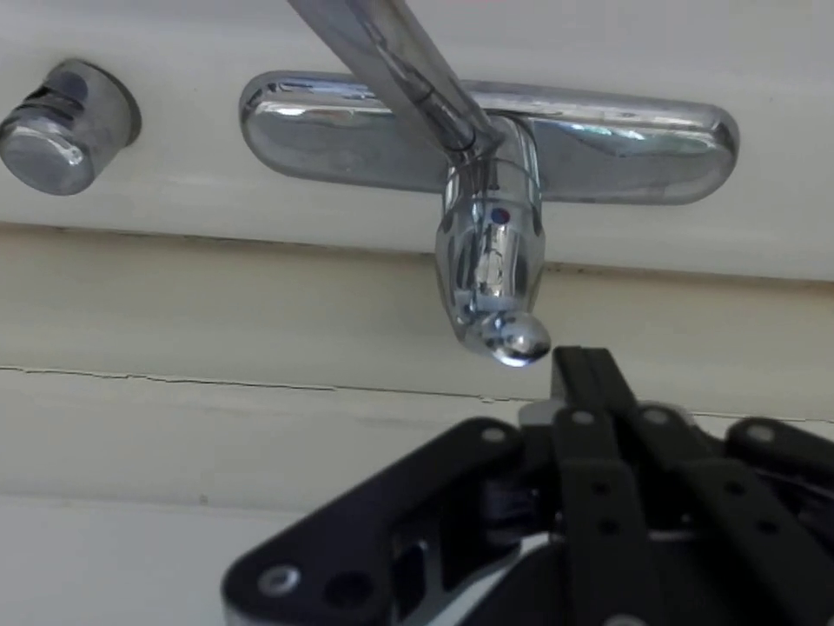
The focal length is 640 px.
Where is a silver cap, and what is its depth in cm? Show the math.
Location: (66, 130)
Edges: (19, 179), (117, 80)
Size in pixels = sqrt((117 - 19)^2 + (179 - 80)^2) = 139 px
Actual size ≈ 6.8 cm
Depth = focal length * actual size / size in pixels = 640 * 6.8 / 139 = 31.3 cm
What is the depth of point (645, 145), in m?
0.33
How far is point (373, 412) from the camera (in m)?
0.36
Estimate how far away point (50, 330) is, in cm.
36.8
